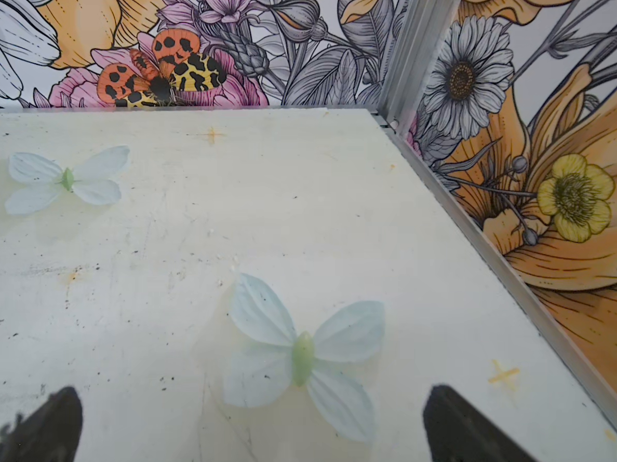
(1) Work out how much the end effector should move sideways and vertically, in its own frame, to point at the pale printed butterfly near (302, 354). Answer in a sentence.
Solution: The alignment correction needed for the pale printed butterfly near (302, 354) in the gripper's own frame is 2.7 cm to the right and 8.6 cm down.
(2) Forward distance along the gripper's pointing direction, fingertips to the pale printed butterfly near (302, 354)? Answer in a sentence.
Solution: The along-axis distance from the fingertips to the pale printed butterfly near (302, 354) works out to 8.8 cm.
